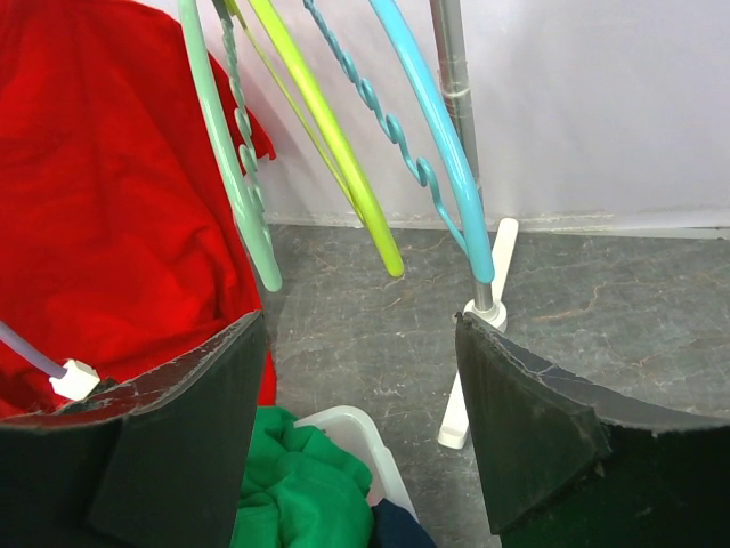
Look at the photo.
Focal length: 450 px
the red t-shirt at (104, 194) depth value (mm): 490
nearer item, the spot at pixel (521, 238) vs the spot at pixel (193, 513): spot at pixel (193, 513)
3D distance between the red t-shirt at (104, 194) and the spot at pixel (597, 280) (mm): 641
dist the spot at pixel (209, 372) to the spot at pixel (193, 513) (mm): 27
